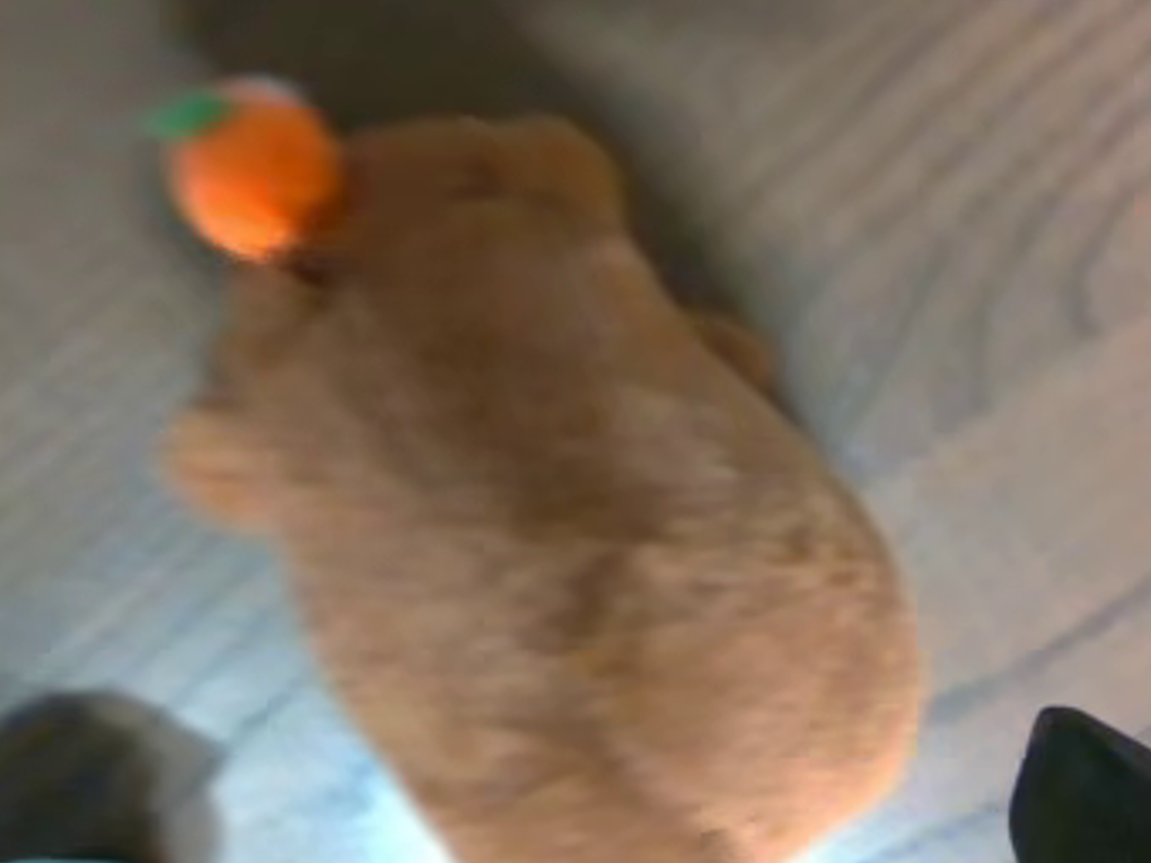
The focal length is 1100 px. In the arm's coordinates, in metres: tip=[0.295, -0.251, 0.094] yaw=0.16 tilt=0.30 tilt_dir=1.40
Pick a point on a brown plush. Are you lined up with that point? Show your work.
Brown plush: at (607, 617)
Going straight down, the gripper lands at: (451, 676)
Offset right in the picture ≈ 0.016 m
Offset up in the picture ≈ 0.007 m
Picture right, in the arm's axes = (cos(yaw), sin(yaw)) = (cos(0.16), sin(0.16)) = (0.987, 0.159)
Picture up, in the arm's axes = (-sin(yaw), cos(yaw)) = (-0.159, 0.987)
Move = offset right * picture right + offset up * picture up = 0.016 * (0.987, 0.159) + 0.007 * (-0.159, 0.987) = (0.015, 0.009) m
Goal = tip + move = (0.295, -0.251) + (0.015, 0.009) = (0.310, -0.242) m
Distance to move = sqrt(0.015^2 + 0.009^2) = 0.017 m
Lined up (within 0.02 m)? 0.017 < 0.02, so yes
